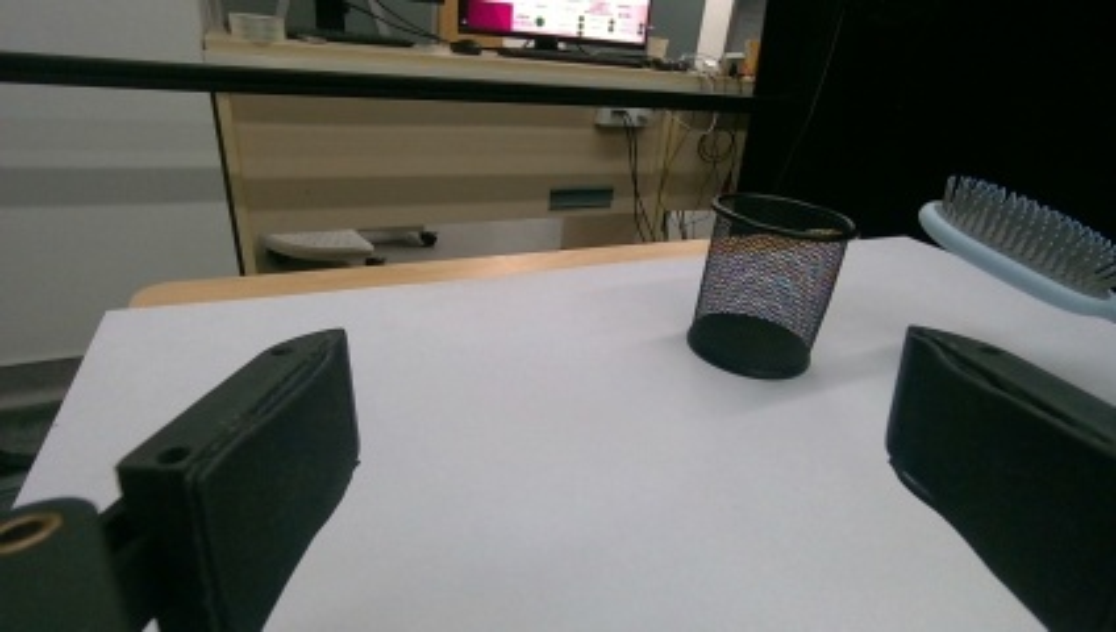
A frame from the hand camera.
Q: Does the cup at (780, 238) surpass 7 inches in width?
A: nope
